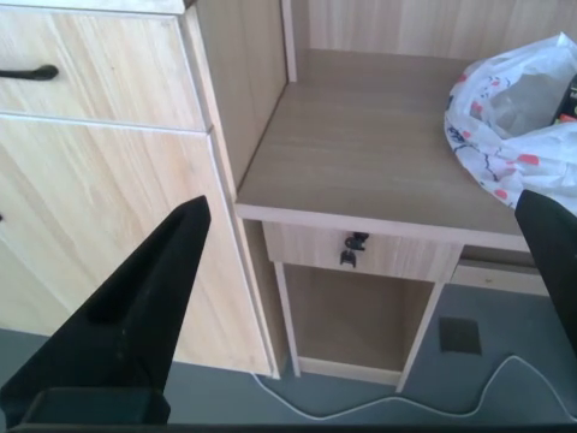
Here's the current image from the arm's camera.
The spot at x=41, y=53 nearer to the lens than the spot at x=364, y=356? Yes.
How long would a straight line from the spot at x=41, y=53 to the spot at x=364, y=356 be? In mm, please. 842
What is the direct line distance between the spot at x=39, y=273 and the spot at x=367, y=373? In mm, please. 738
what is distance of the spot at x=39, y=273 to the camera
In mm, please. 795
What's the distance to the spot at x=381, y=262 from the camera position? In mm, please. 586
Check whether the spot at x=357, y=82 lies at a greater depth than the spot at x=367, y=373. No.
